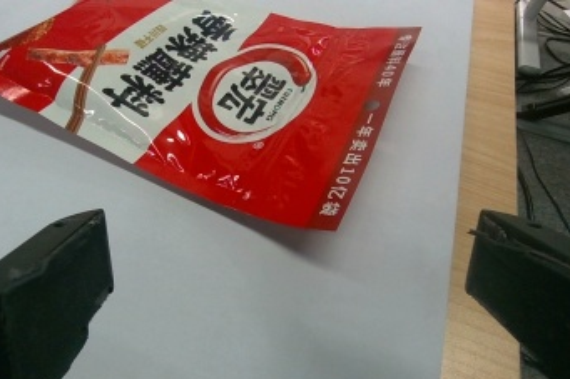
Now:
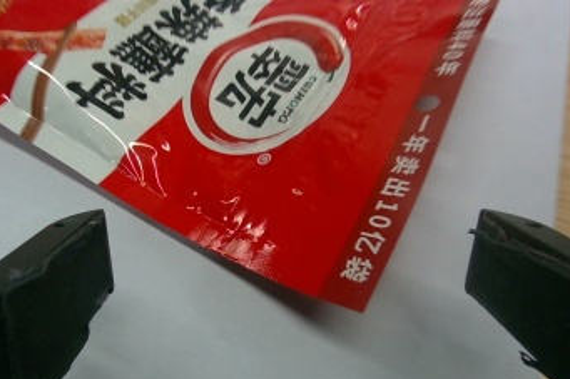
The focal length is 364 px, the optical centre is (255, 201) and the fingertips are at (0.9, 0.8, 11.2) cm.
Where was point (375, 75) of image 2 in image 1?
[335, 88]
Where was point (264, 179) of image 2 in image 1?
[259, 159]
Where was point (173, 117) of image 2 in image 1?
[185, 116]
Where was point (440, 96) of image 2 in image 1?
[380, 100]
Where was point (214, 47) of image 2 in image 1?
[212, 66]
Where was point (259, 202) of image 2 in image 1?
[257, 175]
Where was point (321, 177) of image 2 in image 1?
[301, 155]
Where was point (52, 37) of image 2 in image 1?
[87, 54]
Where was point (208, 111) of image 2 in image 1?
[212, 112]
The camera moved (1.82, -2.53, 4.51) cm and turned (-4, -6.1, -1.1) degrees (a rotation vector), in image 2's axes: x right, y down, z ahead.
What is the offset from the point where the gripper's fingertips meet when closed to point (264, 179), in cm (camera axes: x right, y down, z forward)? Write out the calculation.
In image 1: (259, 159)
Lens distortion: small
Without the rotation = (259, 159) rotated by (4, 6.1, 1.1) degrees = (299, 133)
Disparity in y = 133 - 179 = -46 px
Pixels from centre = 133 - 201 = -68 px
Depth = (focal length * move down - pixels from centre * move ahead) / disparity = (364 * (-2.53) - (-68) * 4.51) / (-46) = (-920.92 - (-306.68)) / (-46) = -614.24 / (-46) = 13.4 cm
Right of the camera = (x - centre x) * depth / focal length = (264 - 255) * 13.4 / 364 = 0.3 cm
Down from the camera = (y - centre y) * depth / focal length = (179 - 201) * 13.4 / 364 = -0.8 cm
From the fingertips = (right, down, depth) - fingertips = (0.3, -0.8, 13.4) - (0.9, 0.8, 11.2) = (-0.6, -1.6, 2.2) cm
Is that point where the fingertips would close? no
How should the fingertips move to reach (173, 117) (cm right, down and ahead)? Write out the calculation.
In image 1: (185, 116)
Lens distortion: small
Without the rotation = (185, 116) rotated by (4, 6.1, 1.1) degrees = (225, 89)
Disparity in x = 225 - 173 = 52 px
Pixels from centre = 225 - 255 = -30 px
Depth = (focal length * move right - pixels from centre * move ahead) / disparity = (364 * 1.82 - (-30) * 4.51) / 52 = (662.48 - (-135.3)) / 52 = 797.78 / 52 = 15.3 cm
Right of the camera = (x - centre x) * depth / focal length = (173 - 255) * 15.3 / 364 = -3.4 cm
Down from the camera = (y - centre y) * depth / focal length = (117 - 201) * 15.3 / 364 = -3.5 cm
From the fingertips = (right, down, depth) - fingertips = (-3.4, -3.5, 15.3) - (0.9, 0.8, 11.2) = (-4.3, -4.3, 4.1) cm
Is that point where the fingertips would close? no
